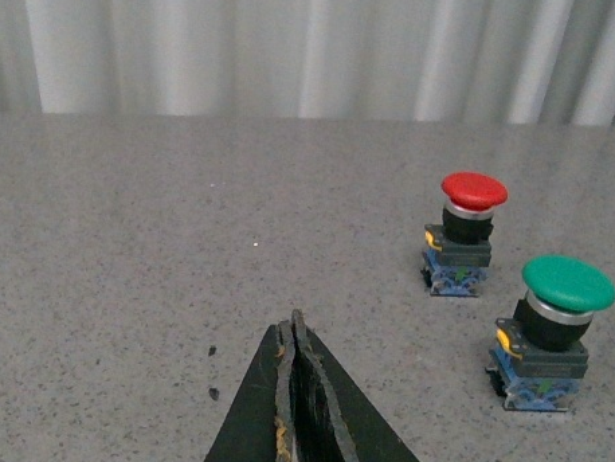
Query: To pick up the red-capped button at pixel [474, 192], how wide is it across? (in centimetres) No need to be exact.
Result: Approximately 4 centimetres.
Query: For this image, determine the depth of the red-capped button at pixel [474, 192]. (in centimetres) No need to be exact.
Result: Somewhere near 32 centimetres.
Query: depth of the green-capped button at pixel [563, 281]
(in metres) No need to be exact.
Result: The camera is 0.24 metres from the green-capped button at pixel [563, 281].
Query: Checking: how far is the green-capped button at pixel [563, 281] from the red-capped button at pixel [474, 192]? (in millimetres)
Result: Around 89 millimetres.
